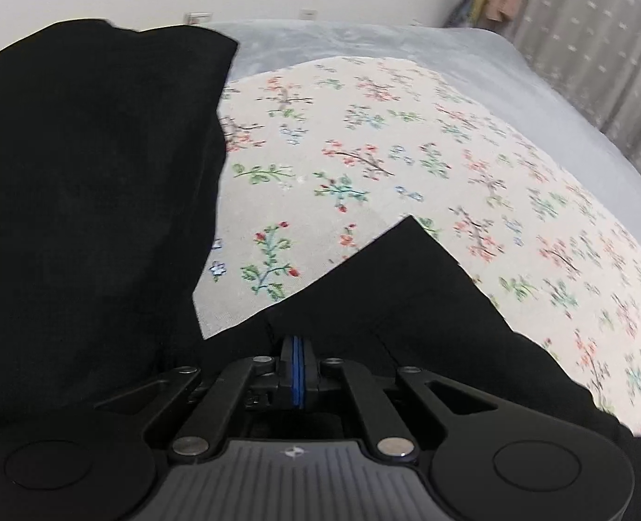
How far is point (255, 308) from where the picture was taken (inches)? Its depth is about 7.0 in.
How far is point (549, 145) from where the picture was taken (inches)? Its depth is about 19.4 in.
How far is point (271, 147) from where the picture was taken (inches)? Its depth is about 10.8 in.
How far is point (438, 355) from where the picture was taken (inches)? Its depth is about 6.7 in.
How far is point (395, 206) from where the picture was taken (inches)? Its depth is about 10.4 in.
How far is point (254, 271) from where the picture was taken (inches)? Its depth is about 7.6 in.
